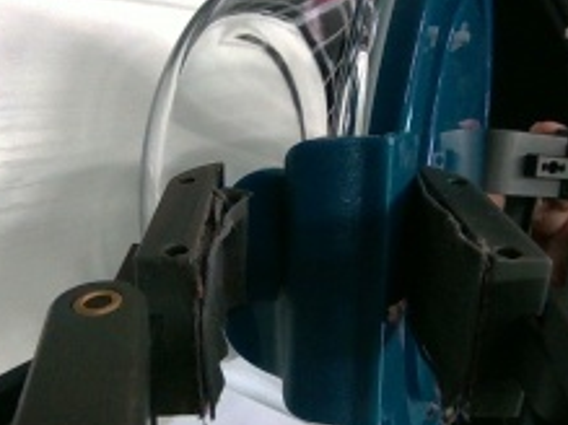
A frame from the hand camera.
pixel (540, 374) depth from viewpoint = 0.069 meters.
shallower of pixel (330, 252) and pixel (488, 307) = Pixel (488, 307).
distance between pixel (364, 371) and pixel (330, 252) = 0.022 meters.
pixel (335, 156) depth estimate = 0.093 meters.
